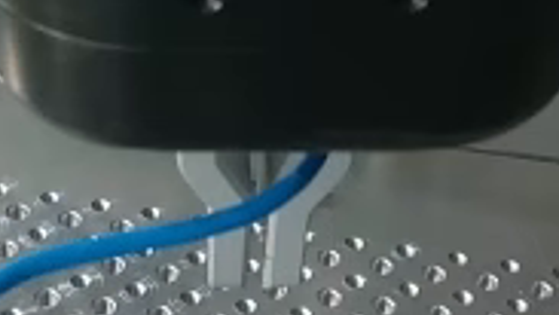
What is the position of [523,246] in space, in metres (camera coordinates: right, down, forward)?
(0.096, 0.035, 0.377)

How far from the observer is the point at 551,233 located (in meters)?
0.385

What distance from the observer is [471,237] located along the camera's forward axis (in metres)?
0.376

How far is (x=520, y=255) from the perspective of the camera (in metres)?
0.372

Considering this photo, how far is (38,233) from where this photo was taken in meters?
0.339

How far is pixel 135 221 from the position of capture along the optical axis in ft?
1.151

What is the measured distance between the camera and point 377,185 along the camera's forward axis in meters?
0.390

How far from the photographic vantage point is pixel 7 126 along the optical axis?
1.249 feet

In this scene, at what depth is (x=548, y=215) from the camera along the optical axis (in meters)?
0.393

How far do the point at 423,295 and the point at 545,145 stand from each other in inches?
4.66

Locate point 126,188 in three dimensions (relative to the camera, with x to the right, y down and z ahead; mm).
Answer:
(-61, 12, 365)

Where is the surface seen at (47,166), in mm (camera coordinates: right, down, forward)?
(-93, 3, 366)

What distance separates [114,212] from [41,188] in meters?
0.031

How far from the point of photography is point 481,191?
398 millimetres
